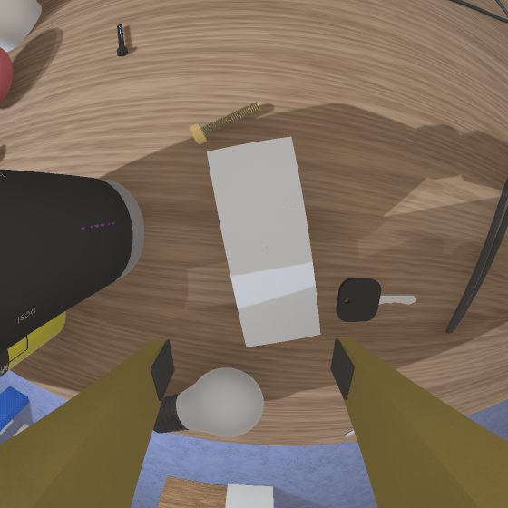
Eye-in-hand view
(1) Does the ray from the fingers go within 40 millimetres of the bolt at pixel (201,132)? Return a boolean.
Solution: False
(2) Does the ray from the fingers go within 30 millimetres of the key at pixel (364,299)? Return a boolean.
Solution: False
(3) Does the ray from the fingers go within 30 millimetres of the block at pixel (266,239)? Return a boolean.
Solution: False
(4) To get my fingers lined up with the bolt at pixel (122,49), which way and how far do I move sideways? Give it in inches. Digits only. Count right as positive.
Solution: -3.3
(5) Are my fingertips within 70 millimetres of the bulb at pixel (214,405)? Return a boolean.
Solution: True
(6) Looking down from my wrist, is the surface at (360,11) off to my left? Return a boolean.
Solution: False
